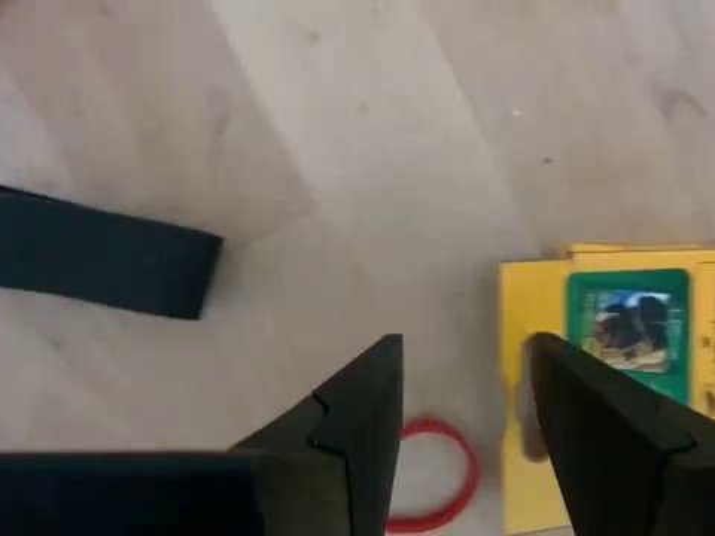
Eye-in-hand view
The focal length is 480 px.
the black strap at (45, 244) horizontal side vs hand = left
